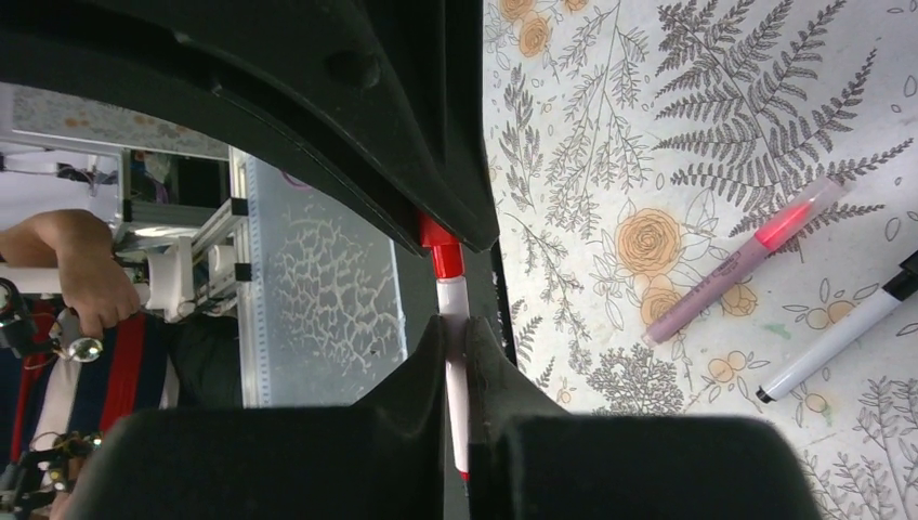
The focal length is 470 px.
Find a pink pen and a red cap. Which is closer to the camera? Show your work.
Pink pen: at (824, 192), depth ≈ 20.8 cm
Red cap: at (437, 238), depth ≈ 13.4 cm
Compare the depths: 13.4 < 20.8
Closer to the camera: red cap
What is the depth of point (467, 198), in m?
0.125
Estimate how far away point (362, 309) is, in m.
0.495
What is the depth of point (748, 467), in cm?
3.2
